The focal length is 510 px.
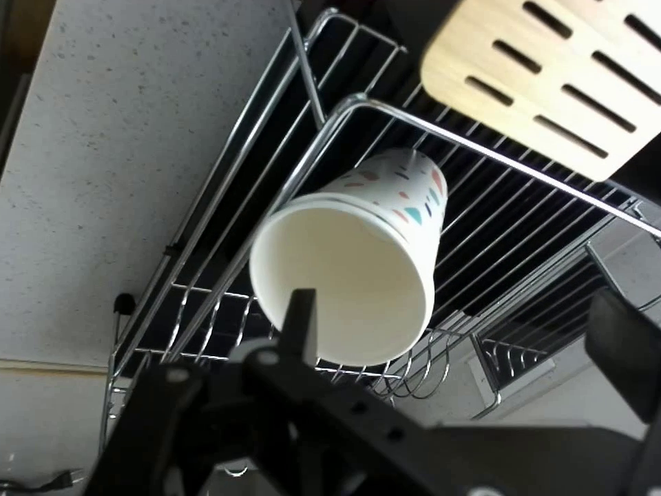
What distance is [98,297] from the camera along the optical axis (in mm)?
506

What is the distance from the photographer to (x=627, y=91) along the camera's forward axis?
17.8cm

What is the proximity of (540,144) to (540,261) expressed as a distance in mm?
276

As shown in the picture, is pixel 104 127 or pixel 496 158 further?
pixel 104 127

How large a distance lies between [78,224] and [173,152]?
11.2 centimetres

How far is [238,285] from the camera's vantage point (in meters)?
0.39

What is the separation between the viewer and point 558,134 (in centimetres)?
18.8

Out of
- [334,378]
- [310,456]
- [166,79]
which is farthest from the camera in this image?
[334,378]

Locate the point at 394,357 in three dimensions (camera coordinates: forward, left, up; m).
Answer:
(0.221, -0.029, -0.048)

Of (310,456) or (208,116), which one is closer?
(310,456)

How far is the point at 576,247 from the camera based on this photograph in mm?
428

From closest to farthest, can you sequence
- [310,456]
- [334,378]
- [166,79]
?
[310,456]
[166,79]
[334,378]

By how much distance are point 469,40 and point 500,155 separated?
84mm

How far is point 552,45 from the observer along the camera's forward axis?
6.27 inches

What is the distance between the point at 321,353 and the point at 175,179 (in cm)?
23.6

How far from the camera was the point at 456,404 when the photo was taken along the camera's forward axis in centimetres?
53.4

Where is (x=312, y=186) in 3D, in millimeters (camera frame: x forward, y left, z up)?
(325, 11, 40)

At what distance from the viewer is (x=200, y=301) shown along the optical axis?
39.5 cm

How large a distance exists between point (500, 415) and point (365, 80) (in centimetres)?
60.0

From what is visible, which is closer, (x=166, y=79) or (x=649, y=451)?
(x=649, y=451)

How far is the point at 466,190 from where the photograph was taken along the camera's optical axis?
35.2 centimetres

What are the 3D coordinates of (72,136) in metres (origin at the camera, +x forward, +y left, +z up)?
(0.371, 0.183, 0.079)

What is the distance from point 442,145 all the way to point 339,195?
0.14m
